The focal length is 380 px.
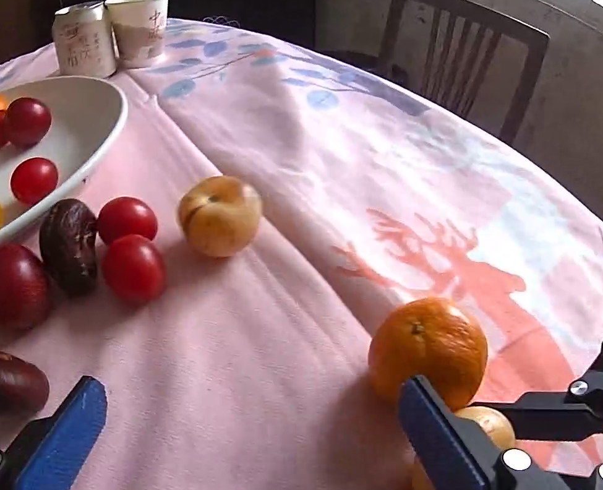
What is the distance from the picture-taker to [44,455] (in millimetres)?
61

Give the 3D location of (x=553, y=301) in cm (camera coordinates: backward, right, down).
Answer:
(-19.3, 15.5, 3.0)

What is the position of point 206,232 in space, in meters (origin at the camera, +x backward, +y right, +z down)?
(-0.173, -0.044, -0.006)

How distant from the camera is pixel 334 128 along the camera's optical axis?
0.28 metres

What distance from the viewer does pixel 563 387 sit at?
15.2 cm

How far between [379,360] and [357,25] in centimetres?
155.6

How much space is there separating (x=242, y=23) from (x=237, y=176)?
1.20m

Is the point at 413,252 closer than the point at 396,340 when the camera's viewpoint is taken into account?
No

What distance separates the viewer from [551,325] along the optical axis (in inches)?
7.12

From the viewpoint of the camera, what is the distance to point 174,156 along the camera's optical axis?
244 millimetres

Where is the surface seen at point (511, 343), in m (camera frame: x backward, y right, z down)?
(-0.170, 0.110, 0.047)

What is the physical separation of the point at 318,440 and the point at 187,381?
0.06 m

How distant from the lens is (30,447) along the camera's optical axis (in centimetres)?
6.1

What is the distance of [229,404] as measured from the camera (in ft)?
0.44

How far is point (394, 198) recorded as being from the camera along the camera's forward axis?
23.7 cm

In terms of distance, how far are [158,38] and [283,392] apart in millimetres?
389

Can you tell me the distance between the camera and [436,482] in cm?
8.1

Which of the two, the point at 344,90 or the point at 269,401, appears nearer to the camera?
the point at 269,401

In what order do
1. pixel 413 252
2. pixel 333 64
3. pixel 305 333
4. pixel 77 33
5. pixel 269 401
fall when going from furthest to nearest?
1. pixel 333 64
2. pixel 77 33
3. pixel 413 252
4. pixel 305 333
5. pixel 269 401

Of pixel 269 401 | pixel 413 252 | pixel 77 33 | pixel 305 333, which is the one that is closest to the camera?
pixel 269 401

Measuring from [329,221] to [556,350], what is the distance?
149 mm

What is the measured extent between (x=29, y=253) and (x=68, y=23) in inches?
11.47
